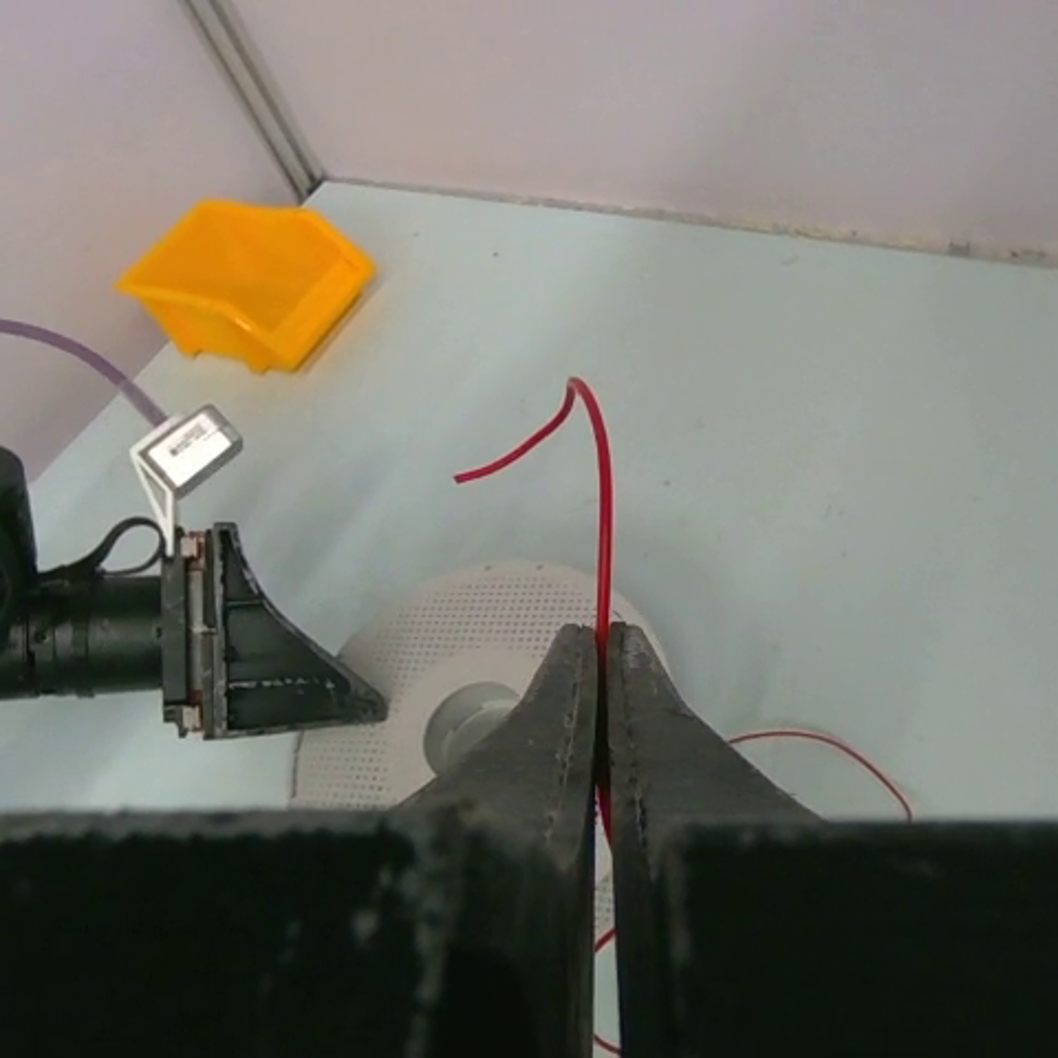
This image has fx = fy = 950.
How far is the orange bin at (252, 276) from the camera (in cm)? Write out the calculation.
Physical size ~ 16.8 cm
Opposite edges: (182, 350), (314, 214)
Size in pixels = sqrt((314 - 182)**2 + (350 - 214)**2) = 190 px
Depth = focal length * physical size / size in pixels = 950 * 16.8 / 190 = 84.0 cm
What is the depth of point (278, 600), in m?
0.635
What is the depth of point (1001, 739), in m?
0.461
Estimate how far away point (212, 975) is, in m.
0.031
